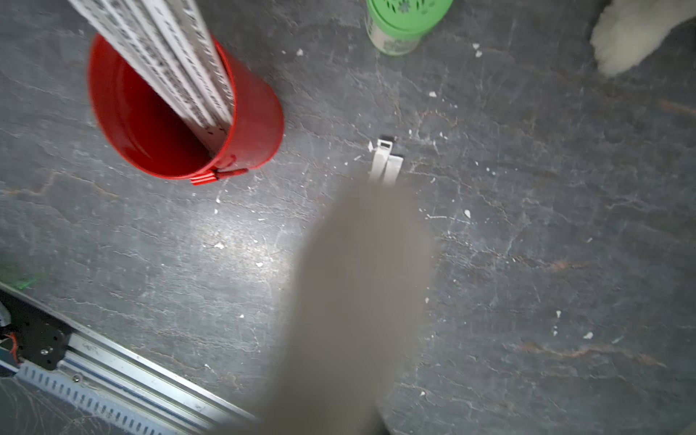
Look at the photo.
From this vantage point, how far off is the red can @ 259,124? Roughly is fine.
0.19 metres
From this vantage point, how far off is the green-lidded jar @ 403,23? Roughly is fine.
0.19 metres
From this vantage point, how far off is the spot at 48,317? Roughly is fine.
0.33 metres
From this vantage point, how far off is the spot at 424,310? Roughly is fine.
0.29 metres
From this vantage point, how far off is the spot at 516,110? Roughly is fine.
0.24 metres
